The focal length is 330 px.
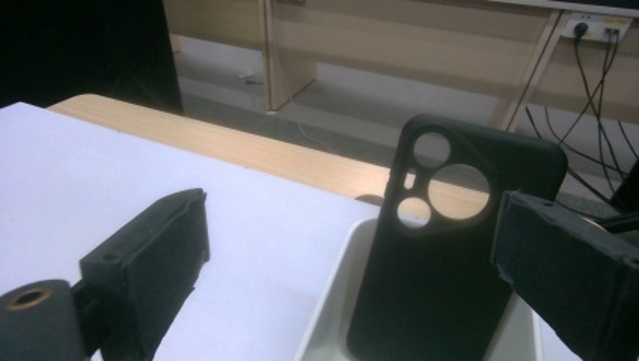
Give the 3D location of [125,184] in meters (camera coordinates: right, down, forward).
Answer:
(-0.212, 0.004, 0.358)

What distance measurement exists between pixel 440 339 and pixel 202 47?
8.369 ft

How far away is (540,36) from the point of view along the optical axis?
1224 millimetres

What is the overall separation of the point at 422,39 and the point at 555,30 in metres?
0.471

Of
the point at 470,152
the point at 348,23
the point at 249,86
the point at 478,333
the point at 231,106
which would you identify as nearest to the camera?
the point at 470,152

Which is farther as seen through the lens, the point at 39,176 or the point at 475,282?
the point at 39,176

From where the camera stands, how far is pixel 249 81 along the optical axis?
84.96 inches

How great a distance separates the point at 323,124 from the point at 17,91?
1.248 metres

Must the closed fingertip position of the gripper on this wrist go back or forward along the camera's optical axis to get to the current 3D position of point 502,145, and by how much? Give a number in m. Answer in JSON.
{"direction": "forward", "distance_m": 0.042}

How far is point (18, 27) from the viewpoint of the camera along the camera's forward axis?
1.029m

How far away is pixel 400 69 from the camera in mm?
1494

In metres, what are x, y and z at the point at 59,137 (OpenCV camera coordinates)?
(-0.337, -0.056, 0.422)

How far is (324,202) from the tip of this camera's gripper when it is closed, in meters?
0.235

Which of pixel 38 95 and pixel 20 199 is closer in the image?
pixel 20 199

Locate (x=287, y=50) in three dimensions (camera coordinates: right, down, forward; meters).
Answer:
(-0.161, -0.650, 1.633)

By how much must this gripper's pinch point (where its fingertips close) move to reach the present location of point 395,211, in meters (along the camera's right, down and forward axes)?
(0.033, 0.011, 0.069)

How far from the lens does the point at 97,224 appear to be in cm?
31.1

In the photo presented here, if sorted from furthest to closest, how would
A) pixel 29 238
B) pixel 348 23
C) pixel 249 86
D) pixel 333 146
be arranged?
pixel 249 86 → pixel 333 146 → pixel 348 23 → pixel 29 238

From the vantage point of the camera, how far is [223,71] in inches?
90.17

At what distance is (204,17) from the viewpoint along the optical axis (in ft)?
5.501

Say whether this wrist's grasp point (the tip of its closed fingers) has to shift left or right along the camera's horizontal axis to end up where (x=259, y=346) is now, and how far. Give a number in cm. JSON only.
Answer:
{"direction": "left", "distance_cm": 5.0}

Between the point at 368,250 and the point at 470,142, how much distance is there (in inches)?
3.51

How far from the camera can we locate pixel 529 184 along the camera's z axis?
0.502 ft

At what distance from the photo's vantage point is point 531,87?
4.331 feet

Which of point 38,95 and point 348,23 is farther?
point 348,23

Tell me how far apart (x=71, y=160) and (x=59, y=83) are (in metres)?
1.102

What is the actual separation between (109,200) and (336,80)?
81.91 inches
